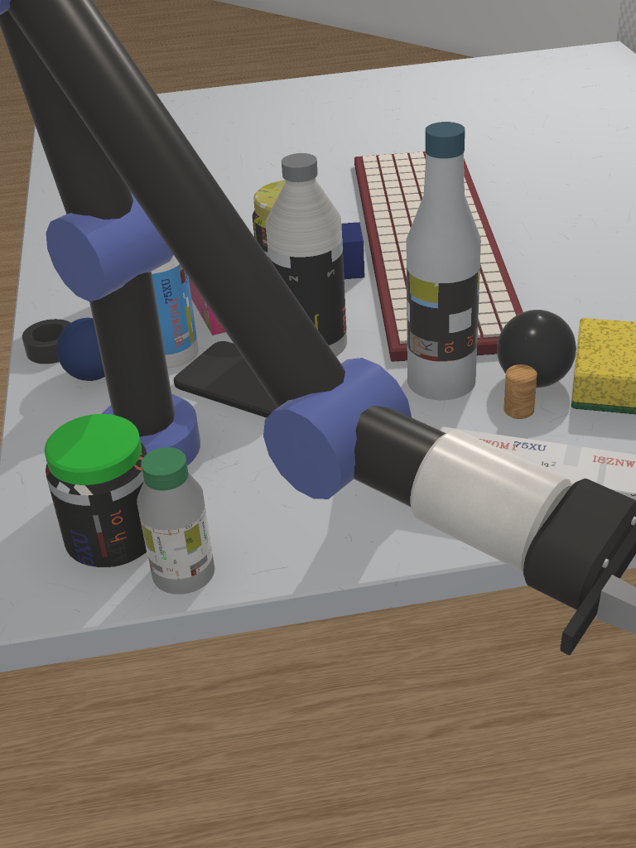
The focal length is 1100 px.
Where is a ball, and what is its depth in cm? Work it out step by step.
Pixel: (80, 350)
Endpoints: (72, 322), (84, 379)
Size in pixels = sqrt((84 - 72)^2 + (379 - 322)^2) = 58 px
Real size: about 5.1 cm
Distance from the camera = focal length * real size / size in pixels = 1100 * 5.1 / 58 = 96.7 cm
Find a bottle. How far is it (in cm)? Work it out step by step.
Pixel: (174, 523)
Endpoints: (141, 526), (206, 515)
Size in pixels = sqrt((206 - 141)^2 + (526 - 515)^2) = 66 px
Real size: about 4.4 cm
Distance from the camera = focal length * real size / size in pixels = 1100 * 4.4 / 66 = 73.3 cm
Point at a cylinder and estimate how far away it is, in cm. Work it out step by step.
Pixel: (520, 391)
Endpoints: (518, 418), (522, 365)
Size in pixels = sqrt((522 - 518)^2 + (418 - 365)^2) = 53 px
Real size: about 4.5 cm
Distance from the camera = focal length * real size / size in pixels = 1100 * 4.5 / 53 = 93.4 cm
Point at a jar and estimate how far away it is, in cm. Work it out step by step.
Pixel: (97, 489)
Endpoints: (95, 414), (95, 566)
Size in pixels = 566 - 414 = 152 px
Real size: about 11.0 cm
Distance from the camera = focal length * real size / size in pixels = 1100 * 11.0 / 152 = 79.6 cm
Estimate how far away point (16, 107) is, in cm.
354.5
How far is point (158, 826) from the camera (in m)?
1.417
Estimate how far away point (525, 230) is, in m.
1.184
